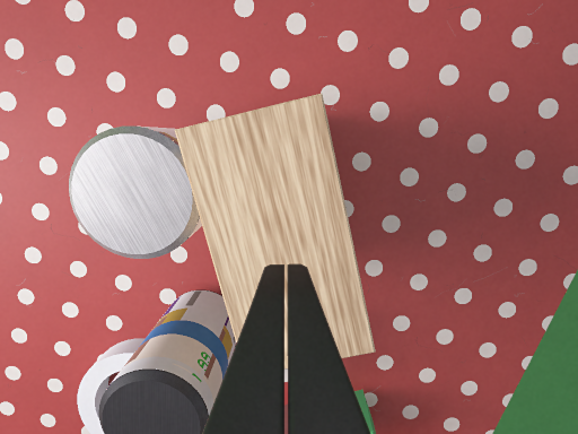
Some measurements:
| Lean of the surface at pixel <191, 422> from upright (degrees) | 90 |
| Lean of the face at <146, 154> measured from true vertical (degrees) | 90 |
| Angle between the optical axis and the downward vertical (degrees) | 12 |
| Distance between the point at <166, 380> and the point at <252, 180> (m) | 0.136 |
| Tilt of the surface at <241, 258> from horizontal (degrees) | 0 |
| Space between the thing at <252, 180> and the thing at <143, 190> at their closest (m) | 0.010 |
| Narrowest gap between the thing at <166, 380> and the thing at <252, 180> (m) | 0.051 |
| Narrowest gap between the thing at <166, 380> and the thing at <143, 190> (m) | 0.063 |
